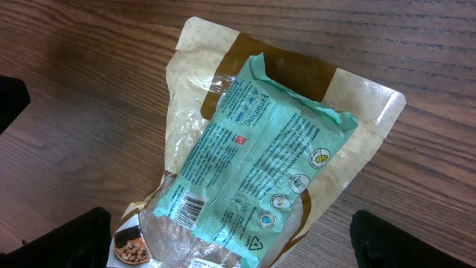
With the barcode as the goal, is the required motion of the green packet to the left or to the right in the image?
Answer:
Left
For the gripper to reach the green packet, is the correct image-space direction down or up?
Answer:
Up
For reaching the barcode, does the green packet go up or down in the picture?
Answer:
Down
